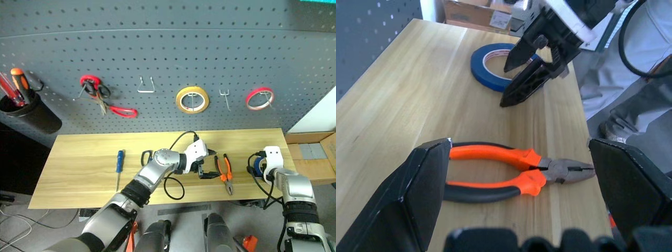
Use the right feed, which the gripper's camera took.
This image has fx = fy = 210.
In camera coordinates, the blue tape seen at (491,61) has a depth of thirty-three centimetres.
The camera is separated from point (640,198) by seven centimetres.
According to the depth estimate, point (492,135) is twenty-three centimetres from the camera.
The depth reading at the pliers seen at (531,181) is eighteen centimetres.
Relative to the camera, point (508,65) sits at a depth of twenty-nine centimetres.
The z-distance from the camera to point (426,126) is twenty-three centimetres.
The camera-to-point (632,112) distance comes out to ninety-three centimetres.
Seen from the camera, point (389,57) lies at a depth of thirty centimetres.
